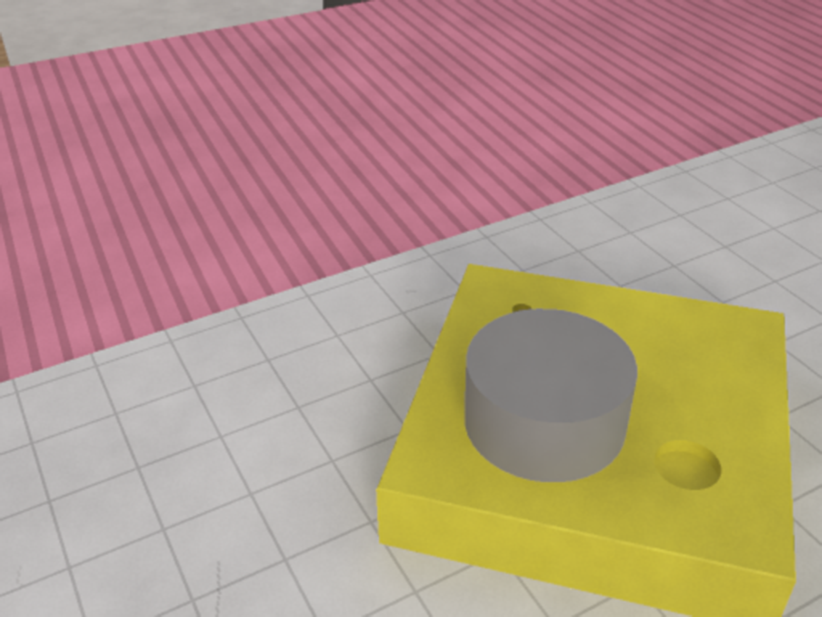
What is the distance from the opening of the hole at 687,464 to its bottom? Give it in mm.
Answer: 5
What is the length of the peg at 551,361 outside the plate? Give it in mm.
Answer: 23
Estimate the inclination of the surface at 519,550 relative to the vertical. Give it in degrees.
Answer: 0
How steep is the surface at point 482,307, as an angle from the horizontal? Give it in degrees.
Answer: 0
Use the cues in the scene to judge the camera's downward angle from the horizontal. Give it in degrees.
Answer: 39
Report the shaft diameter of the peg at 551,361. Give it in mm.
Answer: 47
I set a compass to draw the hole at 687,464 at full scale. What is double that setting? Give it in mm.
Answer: 18
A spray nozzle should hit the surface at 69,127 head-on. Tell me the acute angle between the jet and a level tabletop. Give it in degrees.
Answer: 90
